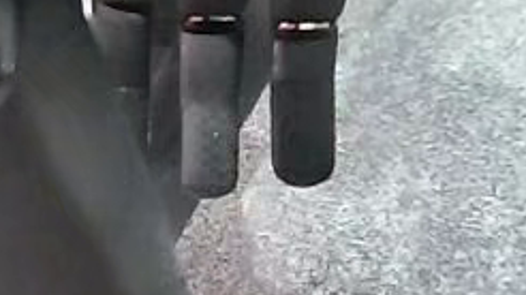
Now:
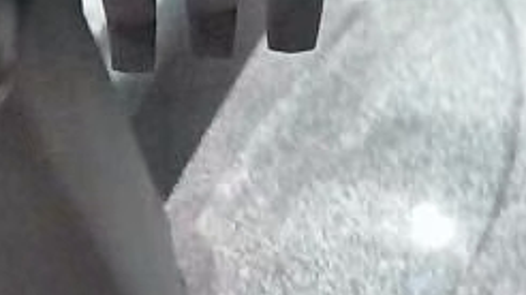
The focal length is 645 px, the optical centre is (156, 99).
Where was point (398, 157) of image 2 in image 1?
[479, 127]
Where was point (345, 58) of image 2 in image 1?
[412, 13]
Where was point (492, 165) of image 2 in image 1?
out of view
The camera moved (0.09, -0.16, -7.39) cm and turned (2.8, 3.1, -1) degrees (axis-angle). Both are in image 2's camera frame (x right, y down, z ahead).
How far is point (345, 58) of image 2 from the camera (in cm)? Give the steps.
Same point in image 1: (412, 13)
Lens distortion: small
With the camera's turn undone = (412, 13) rotated by (-2.8, -3.1, 1) degrees = (372, 50)
Disparity in x = 372 - 345 = 27 px
Pixels from centre = 372 - 156 = 216 px
Depth = (focal length * move right - pixels from centre * move ahead) / disparity = (645 * 0.09 - 216 * (-7.39)) / 27 = (58.05 - (-1596.24)) / 27 = 1654.29 / 27 = 61.3 cm
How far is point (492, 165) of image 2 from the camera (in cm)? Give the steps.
Same point in image 1: out of view, so can't triangulate
Depth by eye ~ 52.4 cm
